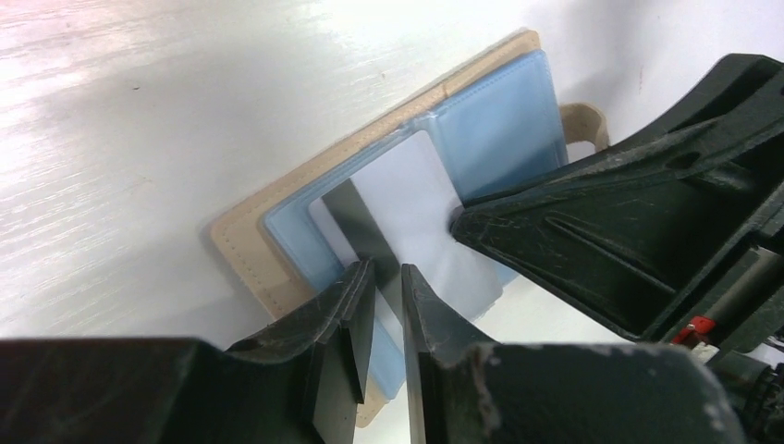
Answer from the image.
Determine whether the pale credit card @ (416, 208) is positioned to the right of the gripper in the frame.
A. Yes
B. No

A

How far must I push the gripper forward so the fingertips line up with the pale credit card @ (416, 208)?
A. 2 centimetres
B. 5 centimetres
C. 10 centimetres
D. 1 centimetre

A

